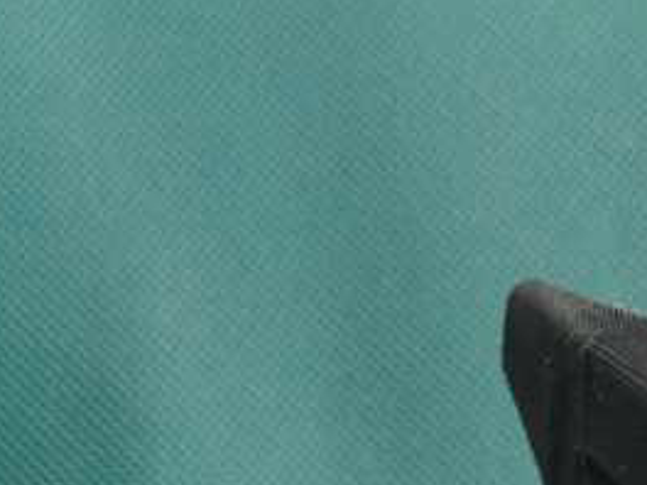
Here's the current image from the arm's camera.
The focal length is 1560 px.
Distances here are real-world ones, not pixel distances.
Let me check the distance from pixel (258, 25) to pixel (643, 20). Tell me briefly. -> Looks like 5.8 cm.
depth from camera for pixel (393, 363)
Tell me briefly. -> 22.9 cm from the camera.
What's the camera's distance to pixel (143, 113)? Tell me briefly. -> Roughly 23.5 cm from the viewpoint.
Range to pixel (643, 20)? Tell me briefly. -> I'd say 24.1 cm.
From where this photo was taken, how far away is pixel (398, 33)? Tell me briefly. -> I'd estimate 23.9 cm.
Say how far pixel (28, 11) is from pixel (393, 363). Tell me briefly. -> Roughly 7.8 cm in a straight line.
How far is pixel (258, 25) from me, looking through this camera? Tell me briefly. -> Around 23.9 cm.
